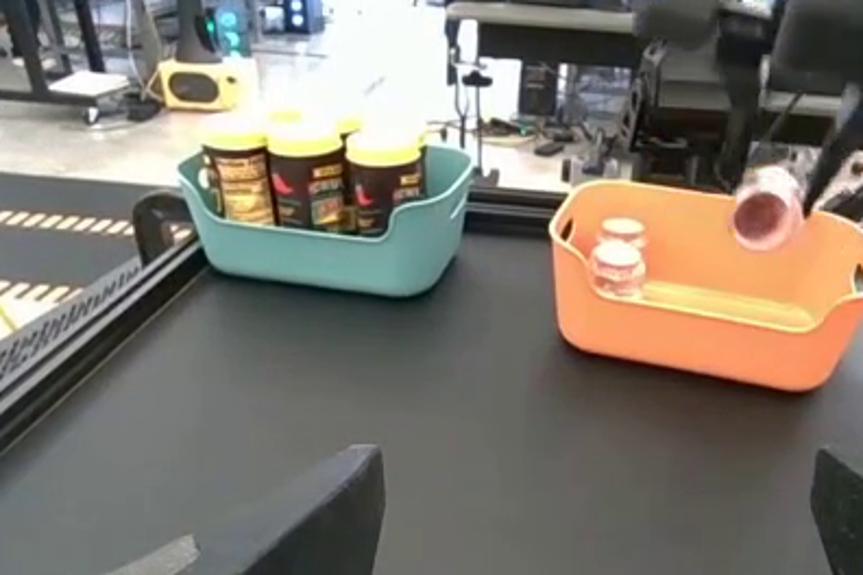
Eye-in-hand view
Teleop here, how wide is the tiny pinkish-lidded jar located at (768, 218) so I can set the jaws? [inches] Approx. 1.4 in
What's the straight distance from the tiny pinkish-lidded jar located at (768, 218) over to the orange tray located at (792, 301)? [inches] Approx. 6.4 in
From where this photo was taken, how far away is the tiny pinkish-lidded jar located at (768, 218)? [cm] Approx. 39.9 cm
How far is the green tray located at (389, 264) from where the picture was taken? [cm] Approx. 50.3 cm
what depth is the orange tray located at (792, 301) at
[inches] Approx. 21.4 in
